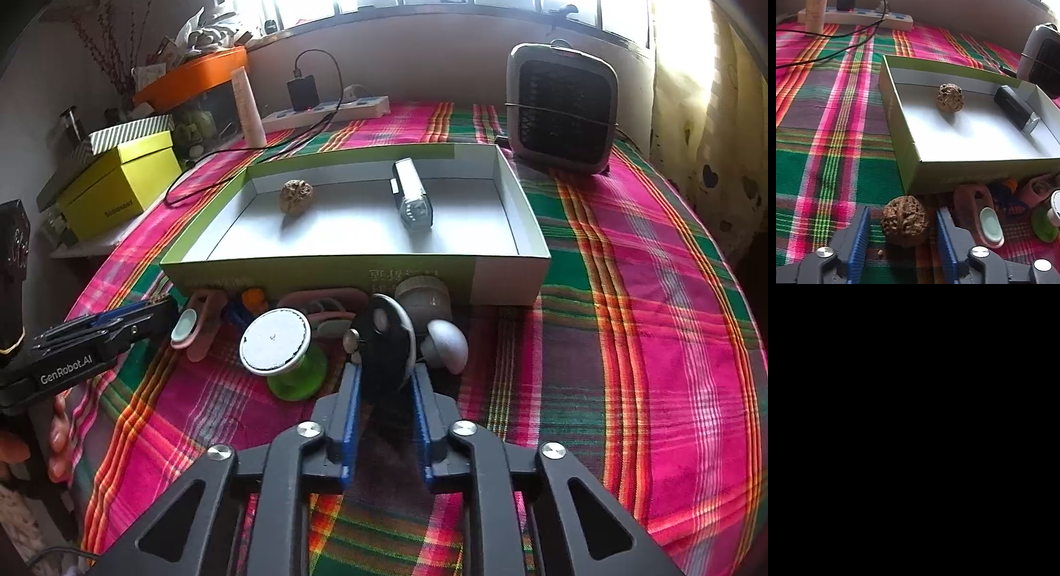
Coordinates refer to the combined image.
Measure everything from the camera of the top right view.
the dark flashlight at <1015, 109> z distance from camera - 23 cm.
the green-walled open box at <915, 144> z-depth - 12 cm.
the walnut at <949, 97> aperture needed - 3 cm.
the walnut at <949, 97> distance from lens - 20 cm.
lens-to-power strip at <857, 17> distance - 37 cm.
